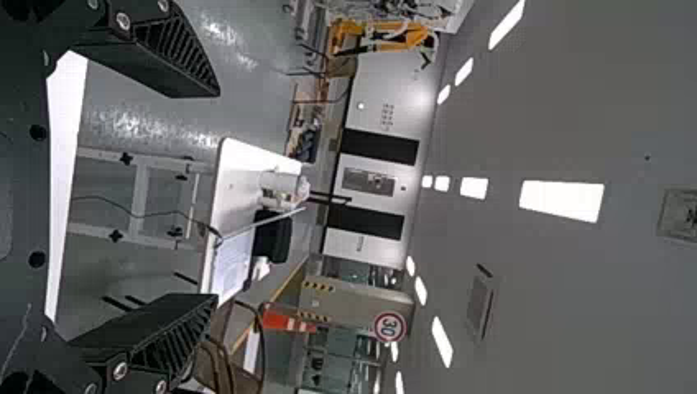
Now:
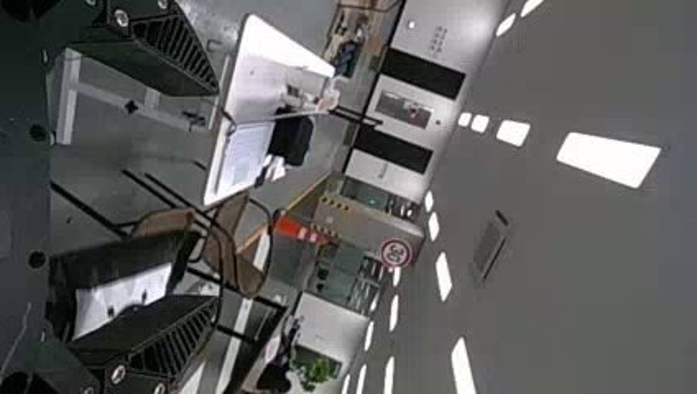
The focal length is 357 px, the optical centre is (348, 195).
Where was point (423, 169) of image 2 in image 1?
[398, 236]
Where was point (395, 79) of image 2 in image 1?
[355, 156]
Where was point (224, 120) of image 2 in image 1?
[210, 235]
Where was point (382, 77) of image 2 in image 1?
[342, 156]
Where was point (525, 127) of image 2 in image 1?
[483, 181]
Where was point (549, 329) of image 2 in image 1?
[559, 377]
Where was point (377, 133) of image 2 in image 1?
[347, 208]
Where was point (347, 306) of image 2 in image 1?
[349, 393]
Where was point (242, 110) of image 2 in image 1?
[225, 222]
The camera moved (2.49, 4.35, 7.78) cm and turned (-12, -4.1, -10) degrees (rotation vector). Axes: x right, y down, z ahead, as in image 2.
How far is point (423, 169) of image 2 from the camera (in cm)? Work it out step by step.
Match in image 1: (398, 236)
Lens distortion: small
Without the rotation = (398, 236) rotated by (12, 4.1, 10) degrees = (423, 172)
Disparity in y = 172 − 169 = 3 px, too small to triangulate
Estimated depth ≈ 924.1 cm
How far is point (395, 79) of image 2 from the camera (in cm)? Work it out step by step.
Match in image 1: (355, 156)
Lens distortion: small
Without the rotation = (355, 156) rotated by (12, 4.1, 10) degrees = (395, 82)
Disparity in y = 82 − 79 = 3 px, too small to triangulate
Estimated depth ≈ 910.4 cm
